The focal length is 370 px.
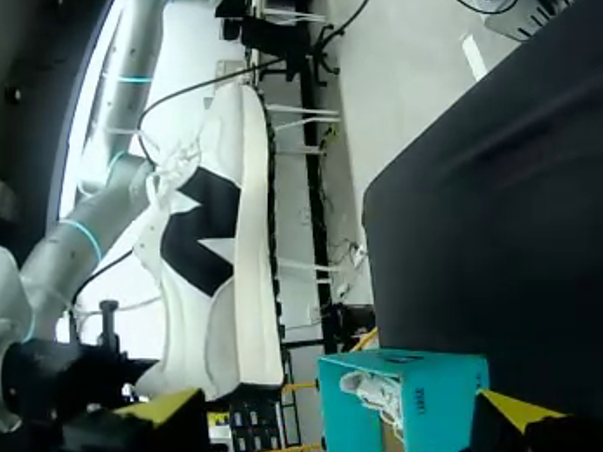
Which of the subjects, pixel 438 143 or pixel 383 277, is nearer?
pixel 438 143

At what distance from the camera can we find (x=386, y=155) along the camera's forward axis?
235.3 cm

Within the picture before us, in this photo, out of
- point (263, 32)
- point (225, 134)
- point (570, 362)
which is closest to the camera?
point (225, 134)

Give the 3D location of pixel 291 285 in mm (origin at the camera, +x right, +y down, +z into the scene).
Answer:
(-100, 561, 3419)

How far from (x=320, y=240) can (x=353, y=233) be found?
74.1cm

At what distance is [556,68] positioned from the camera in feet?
1.119

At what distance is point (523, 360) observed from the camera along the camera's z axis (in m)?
0.399

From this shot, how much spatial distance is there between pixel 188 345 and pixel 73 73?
4.187 metres

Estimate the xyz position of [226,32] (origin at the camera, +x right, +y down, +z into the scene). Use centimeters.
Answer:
(-67.1, -168.9, 282.3)

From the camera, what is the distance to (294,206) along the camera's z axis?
3.742m

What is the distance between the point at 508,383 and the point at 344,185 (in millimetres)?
2735

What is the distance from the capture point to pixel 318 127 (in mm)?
3713

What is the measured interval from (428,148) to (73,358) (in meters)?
0.628

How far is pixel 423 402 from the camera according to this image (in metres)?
0.427

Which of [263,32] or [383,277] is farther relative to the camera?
[263,32]

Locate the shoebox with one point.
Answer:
[405,442]

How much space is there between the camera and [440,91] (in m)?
1.733

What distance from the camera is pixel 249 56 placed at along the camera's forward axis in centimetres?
361.5
